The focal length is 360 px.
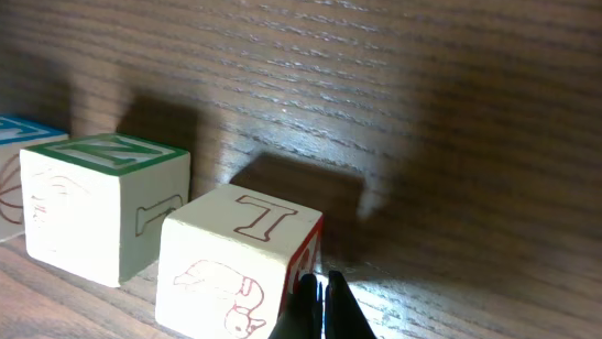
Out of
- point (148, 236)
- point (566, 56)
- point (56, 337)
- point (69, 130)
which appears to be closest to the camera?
point (566, 56)

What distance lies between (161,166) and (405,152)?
0.206 feet

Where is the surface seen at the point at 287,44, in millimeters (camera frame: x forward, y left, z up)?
(91, 3, 32)

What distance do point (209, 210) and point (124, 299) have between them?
7.4 centimetres

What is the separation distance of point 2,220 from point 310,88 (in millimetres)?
102

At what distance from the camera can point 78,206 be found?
0.280 ft

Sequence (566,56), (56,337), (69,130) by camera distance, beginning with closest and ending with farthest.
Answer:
(566,56) → (69,130) → (56,337)

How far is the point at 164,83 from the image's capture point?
0.105 meters

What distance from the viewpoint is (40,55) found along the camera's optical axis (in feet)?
0.384

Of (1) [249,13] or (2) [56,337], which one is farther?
(2) [56,337]

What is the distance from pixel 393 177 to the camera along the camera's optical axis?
3.56 inches

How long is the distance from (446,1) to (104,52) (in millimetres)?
96

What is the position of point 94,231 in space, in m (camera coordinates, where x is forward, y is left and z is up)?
(0.086, 0.049, -0.015)

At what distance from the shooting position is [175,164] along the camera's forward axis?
0.101 metres

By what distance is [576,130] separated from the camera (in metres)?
0.075

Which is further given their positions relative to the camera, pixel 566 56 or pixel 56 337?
pixel 56 337

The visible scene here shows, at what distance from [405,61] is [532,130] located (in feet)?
0.107

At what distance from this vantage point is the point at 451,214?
0.288 feet

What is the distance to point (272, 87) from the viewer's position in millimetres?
95

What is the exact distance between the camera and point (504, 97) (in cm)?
7.8

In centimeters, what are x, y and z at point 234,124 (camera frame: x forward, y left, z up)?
(10.1, 1.8, 1.2)

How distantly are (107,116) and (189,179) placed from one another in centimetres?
3.4
